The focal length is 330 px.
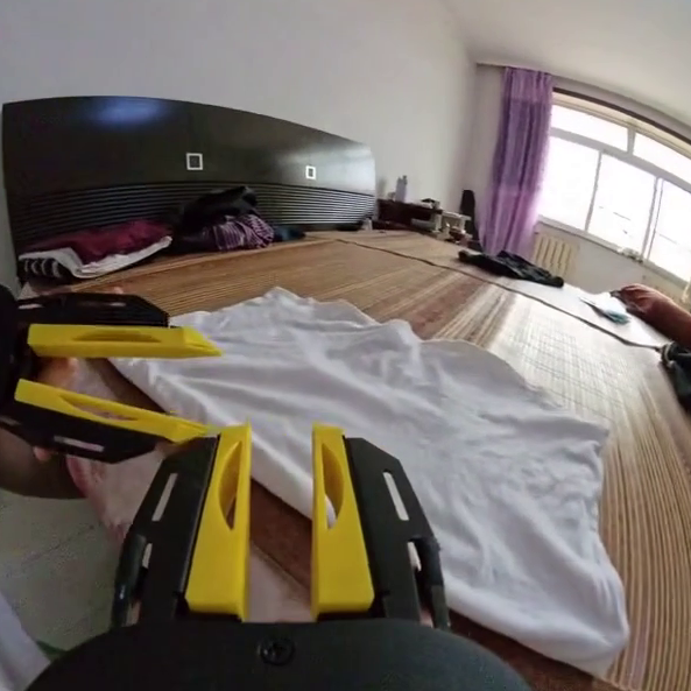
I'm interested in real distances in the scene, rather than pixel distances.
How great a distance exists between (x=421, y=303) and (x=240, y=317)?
0.54 meters

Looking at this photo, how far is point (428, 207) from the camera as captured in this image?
9.863 ft

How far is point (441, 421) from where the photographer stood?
1.503ft

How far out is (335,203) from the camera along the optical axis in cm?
258.1

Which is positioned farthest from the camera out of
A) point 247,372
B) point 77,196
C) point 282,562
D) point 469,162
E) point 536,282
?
point 469,162

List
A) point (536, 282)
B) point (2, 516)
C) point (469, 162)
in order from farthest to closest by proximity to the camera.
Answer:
point (469, 162) > point (536, 282) > point (2, 516)

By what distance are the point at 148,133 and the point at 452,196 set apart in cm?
440.5

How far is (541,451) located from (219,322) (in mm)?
602

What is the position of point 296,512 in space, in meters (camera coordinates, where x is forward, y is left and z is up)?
(0.298, 0.044, -0.164)

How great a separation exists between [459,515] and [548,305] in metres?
1.32

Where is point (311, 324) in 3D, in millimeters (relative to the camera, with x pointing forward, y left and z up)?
(692, 69, 44)

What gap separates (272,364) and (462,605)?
41.7 centimetres

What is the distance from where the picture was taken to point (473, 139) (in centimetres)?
454.6

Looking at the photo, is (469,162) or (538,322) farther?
(469,162)

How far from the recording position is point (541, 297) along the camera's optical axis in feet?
4.62

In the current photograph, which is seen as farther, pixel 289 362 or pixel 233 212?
pixel 233 212

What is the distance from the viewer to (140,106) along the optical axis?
1.21 metres

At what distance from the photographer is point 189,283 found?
864 millimetres

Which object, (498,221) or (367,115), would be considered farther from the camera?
(498,221)

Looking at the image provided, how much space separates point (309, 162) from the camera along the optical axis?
2.25 metres

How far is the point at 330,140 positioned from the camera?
7.796ft

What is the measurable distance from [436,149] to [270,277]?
3.99m

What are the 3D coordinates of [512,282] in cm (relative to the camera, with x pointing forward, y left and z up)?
(155.9, -83.2, 32.1)
